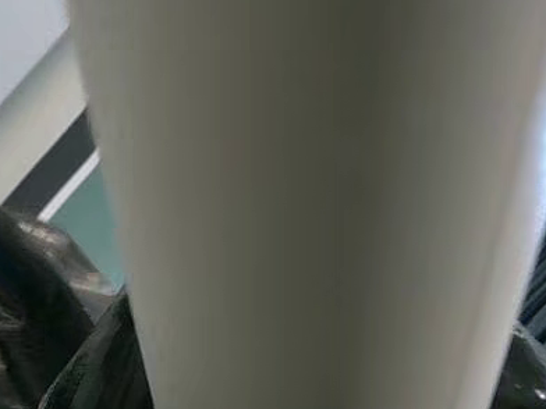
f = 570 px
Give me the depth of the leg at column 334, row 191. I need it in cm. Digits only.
4.9
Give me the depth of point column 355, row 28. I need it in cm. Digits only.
4.4
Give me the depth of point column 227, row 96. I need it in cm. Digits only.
4.6
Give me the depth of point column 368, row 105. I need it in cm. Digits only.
4.6
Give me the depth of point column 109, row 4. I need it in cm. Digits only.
4.7
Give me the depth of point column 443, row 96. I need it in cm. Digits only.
4.7
